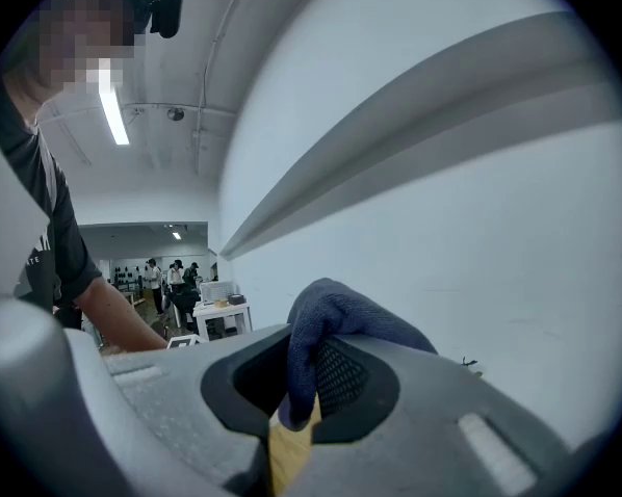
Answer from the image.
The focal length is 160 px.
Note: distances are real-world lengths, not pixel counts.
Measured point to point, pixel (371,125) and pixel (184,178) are 3.3 metres apart.
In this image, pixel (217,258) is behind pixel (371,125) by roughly 2.3 metres.
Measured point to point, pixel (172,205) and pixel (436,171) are 3.3 metres apart.
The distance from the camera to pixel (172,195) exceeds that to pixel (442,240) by 1.8 metres.
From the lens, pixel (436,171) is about 0.3 metres away.
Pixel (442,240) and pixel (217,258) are 3.0 metres apart.
